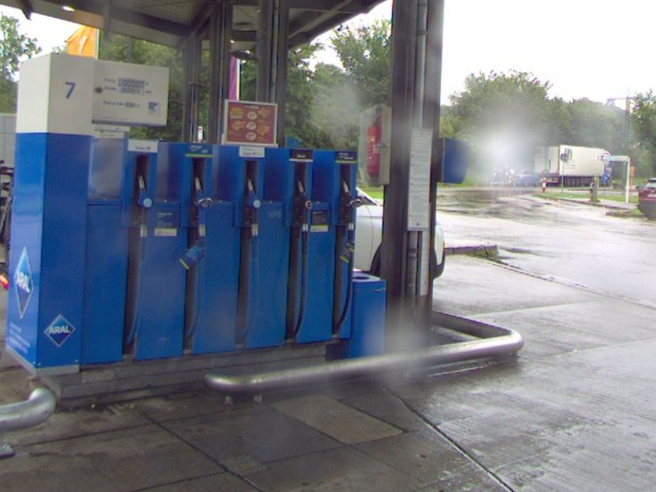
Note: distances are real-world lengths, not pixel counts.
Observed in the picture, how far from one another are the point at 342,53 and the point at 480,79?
20423 millimetres

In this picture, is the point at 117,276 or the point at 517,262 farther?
the point at 517,262

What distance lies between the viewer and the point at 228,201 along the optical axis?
524cm

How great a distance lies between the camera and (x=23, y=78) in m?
4.65

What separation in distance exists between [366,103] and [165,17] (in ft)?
57.0

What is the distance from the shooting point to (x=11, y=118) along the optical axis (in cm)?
475

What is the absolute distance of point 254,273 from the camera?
17.8 feet

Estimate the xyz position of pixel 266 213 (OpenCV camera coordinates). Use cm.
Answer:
(-43, -21, 541)

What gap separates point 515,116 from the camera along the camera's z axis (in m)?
75.5

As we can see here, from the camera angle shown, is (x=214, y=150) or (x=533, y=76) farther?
(x=533, y=76)

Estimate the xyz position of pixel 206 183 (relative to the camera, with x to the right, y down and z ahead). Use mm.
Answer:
(-852, -423, 5487)

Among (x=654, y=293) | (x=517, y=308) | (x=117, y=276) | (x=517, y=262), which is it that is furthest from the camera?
(x=517, y=262)

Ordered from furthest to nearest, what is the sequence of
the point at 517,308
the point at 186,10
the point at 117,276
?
1. the point at 186,10
2. the point at 517,308
3. the point at 117,276

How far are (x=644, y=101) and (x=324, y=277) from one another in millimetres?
79701

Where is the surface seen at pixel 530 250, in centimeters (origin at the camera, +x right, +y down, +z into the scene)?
(339, 5, 1371)

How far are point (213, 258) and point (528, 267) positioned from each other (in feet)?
24.0

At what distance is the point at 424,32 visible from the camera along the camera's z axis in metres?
6.39

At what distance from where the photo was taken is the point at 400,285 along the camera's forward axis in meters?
6.59

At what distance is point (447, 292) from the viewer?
9.11 m

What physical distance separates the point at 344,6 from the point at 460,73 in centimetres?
6034

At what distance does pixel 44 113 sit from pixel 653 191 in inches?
1180

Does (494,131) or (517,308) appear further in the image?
(494,131)

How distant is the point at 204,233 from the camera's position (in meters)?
5.17
